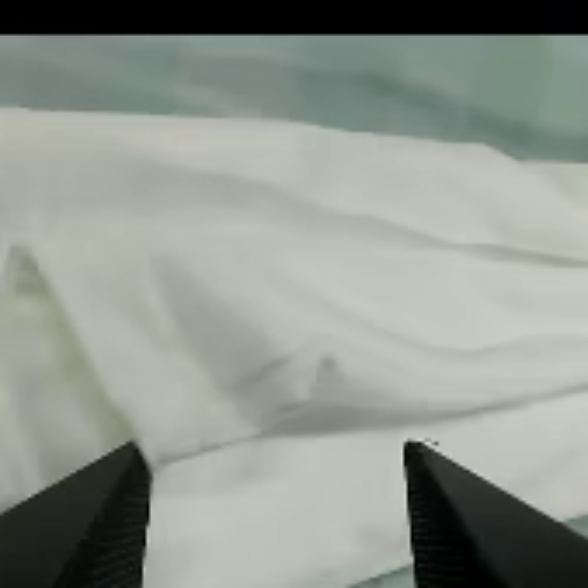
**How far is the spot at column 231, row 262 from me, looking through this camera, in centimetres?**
The camera is 24.0 centimetres from the spot at column 231, row 262.

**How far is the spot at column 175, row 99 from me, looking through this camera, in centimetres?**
The camera is 22.6 centimetres from the spot at column 175, row 99.

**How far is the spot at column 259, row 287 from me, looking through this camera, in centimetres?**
The camera is 24.7 centimetres from the spot at column 259, row 287.

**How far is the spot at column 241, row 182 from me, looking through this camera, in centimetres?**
The camera is 24.1 centimetres from the spot at column 241, row 182.

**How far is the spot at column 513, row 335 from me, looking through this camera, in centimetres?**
The camera is 33.9 centimetres from the spot at column 513, row 335.

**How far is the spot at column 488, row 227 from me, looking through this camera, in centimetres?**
The camera is 32.2 centimetres from the spot at column 488, row 227.

